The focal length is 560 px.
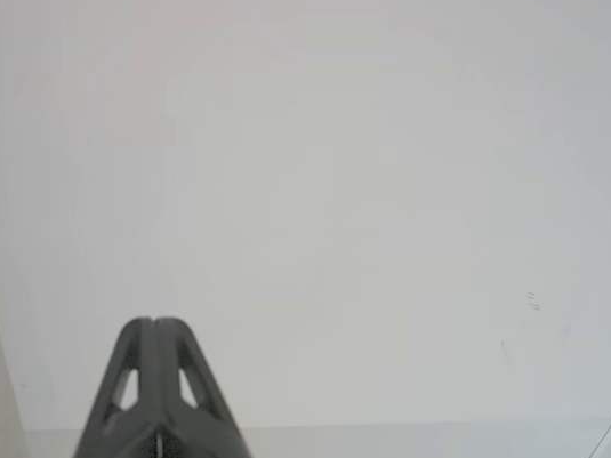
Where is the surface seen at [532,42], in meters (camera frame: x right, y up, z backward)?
(0.180, 0.151, -0.520)

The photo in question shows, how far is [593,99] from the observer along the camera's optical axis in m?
0.558

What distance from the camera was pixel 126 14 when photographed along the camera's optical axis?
0.451 meters

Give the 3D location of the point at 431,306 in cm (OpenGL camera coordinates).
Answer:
(13.7, -8.9, -68.7)

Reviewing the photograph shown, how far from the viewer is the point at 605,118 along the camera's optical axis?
571 mm

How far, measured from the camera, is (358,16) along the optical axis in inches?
19.21

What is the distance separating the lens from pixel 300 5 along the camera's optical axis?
1.557 ft

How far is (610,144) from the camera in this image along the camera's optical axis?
58.8cm

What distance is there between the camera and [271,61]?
495mm

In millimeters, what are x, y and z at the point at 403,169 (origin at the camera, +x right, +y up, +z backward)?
(89, 55, -576)

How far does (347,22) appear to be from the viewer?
49.0cm

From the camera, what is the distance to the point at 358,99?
529 mm
